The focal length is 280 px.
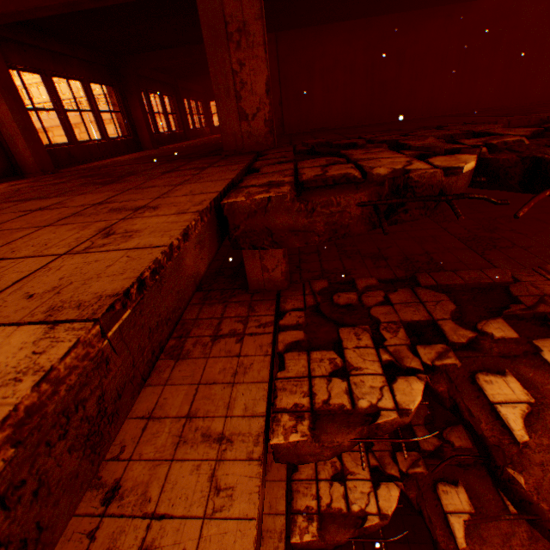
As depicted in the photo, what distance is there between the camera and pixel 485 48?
26.0 feet

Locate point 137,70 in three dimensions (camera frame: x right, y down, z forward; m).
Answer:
(-4.39, -6.56, 8.80)

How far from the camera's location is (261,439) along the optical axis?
11.4ft

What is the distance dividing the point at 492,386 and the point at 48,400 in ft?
15.6

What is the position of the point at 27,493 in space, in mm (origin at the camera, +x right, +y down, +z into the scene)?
(-535, 474, 596)

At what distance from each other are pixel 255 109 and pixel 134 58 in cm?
674

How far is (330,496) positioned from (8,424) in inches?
258

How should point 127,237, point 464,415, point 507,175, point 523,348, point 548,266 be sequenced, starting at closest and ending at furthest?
point 127,237 → point 507,175 → point 464,415 → point 523,348 → point 548,266

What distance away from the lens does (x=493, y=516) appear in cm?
273

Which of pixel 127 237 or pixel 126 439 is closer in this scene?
pixel 127 237

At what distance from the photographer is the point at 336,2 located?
628 centimetres

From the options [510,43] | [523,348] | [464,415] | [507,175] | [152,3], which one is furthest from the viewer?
[510,43]

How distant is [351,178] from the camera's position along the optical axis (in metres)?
2.24

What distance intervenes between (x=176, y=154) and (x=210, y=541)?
23.5ft

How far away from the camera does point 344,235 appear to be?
2.12 metres

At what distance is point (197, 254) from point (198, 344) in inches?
153

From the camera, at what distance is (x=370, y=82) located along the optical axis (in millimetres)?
8469

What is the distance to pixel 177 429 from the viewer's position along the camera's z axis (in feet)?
12.2

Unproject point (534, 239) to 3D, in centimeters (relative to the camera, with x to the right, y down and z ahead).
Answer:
(685, -94, 727)

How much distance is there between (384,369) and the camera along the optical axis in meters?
4.32

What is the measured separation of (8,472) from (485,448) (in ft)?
13.9

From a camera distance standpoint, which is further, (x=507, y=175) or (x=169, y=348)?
(x=169, y=348)

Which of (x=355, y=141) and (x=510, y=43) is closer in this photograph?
(x=355, y=141)
